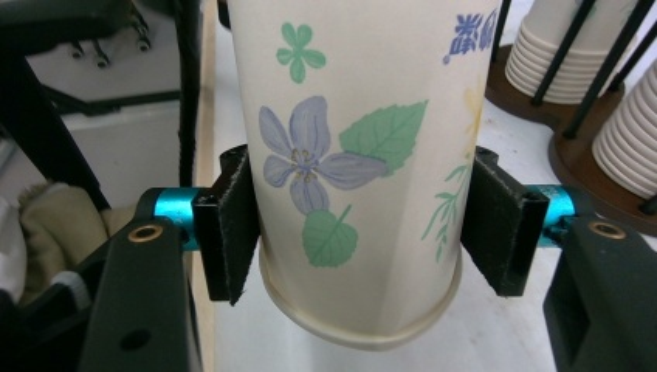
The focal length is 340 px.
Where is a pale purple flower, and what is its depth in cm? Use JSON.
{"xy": [347, 169], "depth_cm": 7.1}
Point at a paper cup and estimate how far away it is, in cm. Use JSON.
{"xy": [363, 70], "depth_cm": 6.1}
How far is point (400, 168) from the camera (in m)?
0.07
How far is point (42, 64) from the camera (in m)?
1.95
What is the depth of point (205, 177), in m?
0.24
